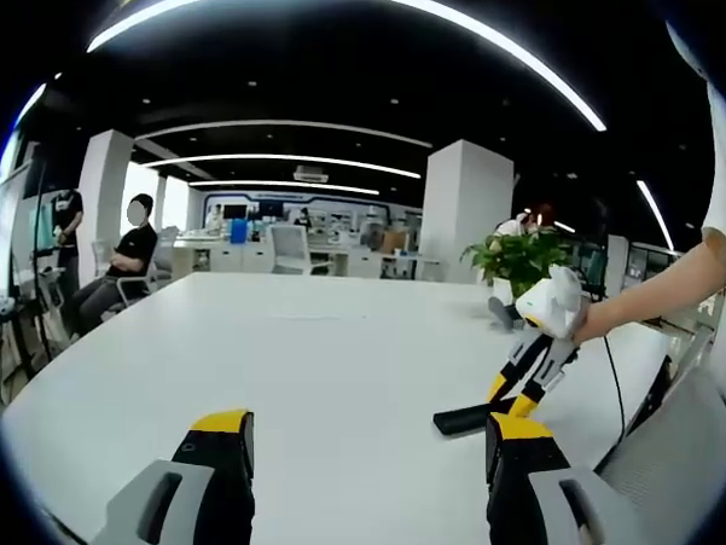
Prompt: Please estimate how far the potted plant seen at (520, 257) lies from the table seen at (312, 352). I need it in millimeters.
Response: 661

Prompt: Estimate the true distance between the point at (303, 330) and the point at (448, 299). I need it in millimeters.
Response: 642

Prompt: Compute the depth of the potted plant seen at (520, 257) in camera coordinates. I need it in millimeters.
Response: 689

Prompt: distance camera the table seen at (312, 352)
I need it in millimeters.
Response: 441

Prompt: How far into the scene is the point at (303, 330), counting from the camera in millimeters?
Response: 536

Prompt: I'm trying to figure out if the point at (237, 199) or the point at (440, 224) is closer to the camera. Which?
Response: point at (440, 224)

